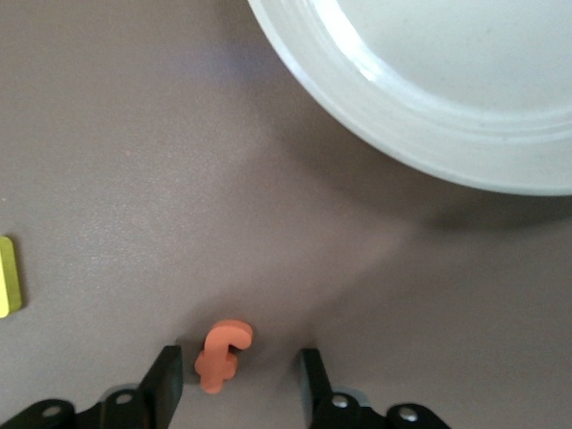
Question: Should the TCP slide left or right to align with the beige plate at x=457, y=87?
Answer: Right.

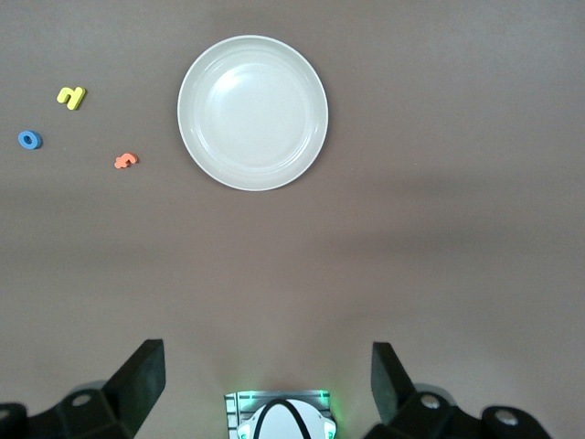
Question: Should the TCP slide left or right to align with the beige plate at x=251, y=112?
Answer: Left.

